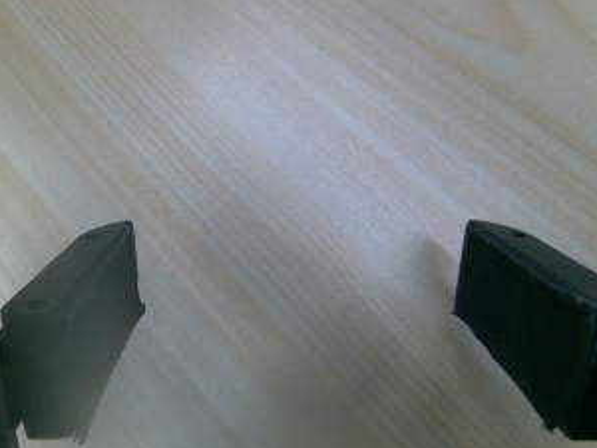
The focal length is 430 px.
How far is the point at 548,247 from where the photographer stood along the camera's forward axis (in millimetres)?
84

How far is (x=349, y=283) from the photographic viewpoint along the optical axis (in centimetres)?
12.2

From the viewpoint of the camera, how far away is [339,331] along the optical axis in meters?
0.120

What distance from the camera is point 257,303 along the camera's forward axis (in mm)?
121

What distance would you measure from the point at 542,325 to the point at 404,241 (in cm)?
5.0

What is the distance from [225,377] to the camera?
0.119 metres

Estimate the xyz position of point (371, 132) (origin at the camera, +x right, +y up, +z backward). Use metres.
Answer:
(0.021, 0.026, -0.127)

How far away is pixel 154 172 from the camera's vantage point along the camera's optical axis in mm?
127

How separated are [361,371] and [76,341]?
0.252 ft

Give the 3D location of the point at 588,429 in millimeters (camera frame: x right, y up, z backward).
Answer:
(44, -32, -71)

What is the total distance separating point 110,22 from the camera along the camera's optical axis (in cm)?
13.4

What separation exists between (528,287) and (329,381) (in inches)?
2.37

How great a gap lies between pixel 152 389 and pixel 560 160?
0.130 m

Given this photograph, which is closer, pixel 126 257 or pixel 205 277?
pixel 126 257

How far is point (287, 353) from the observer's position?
0.120m

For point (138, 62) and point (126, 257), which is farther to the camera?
point (138, 62)

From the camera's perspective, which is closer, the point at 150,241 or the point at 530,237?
the point at 530,237

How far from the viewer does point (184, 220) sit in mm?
125

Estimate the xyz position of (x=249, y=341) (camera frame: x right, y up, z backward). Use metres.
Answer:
(-0.014, -0.033, -0.120)

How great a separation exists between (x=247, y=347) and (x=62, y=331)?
6.4 centimetres

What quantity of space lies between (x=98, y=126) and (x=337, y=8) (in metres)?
0.082
